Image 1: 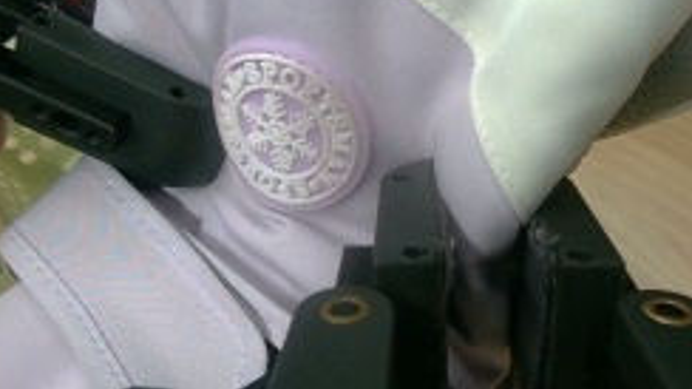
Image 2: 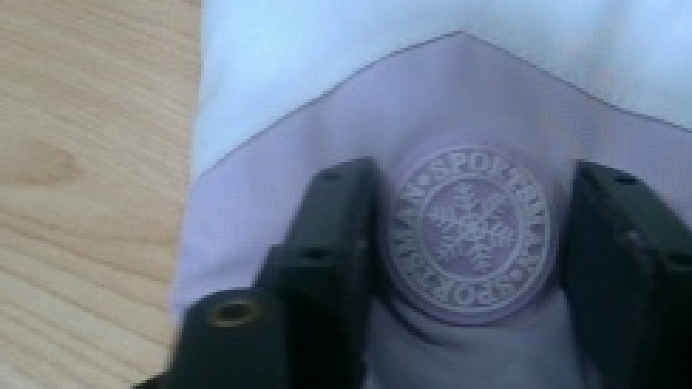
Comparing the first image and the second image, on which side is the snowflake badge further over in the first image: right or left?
Left
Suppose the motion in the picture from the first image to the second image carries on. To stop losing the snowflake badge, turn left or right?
Right
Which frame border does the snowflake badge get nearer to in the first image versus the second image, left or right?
Left
